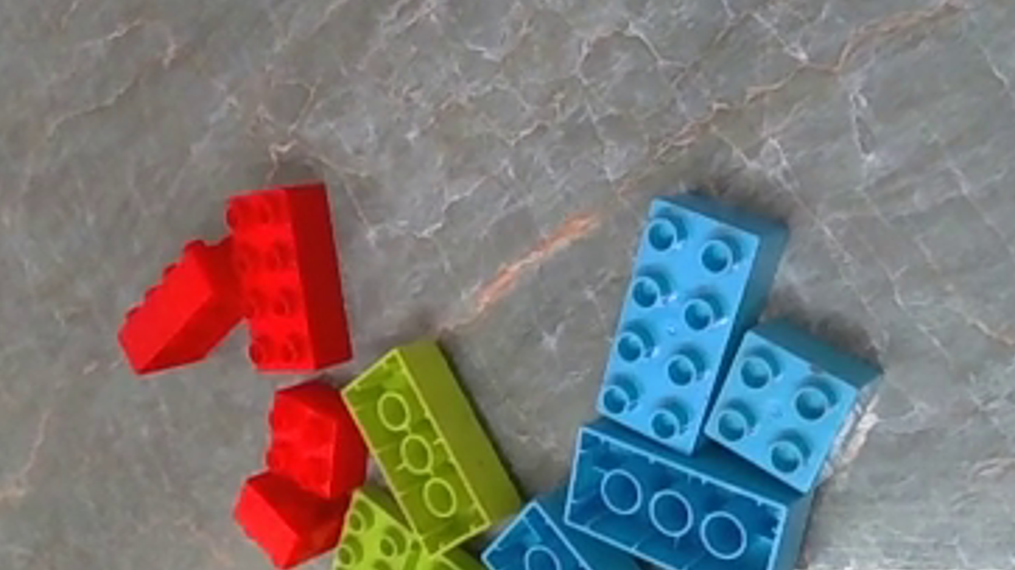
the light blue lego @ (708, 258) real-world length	2.5 inches.
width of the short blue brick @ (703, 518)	1.4 inches.
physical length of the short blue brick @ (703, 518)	2.6 inches.
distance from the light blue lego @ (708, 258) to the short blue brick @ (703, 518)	2.8 inches.
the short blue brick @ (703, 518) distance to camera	11.7 inches.
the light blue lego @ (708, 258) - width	1.2 inches.
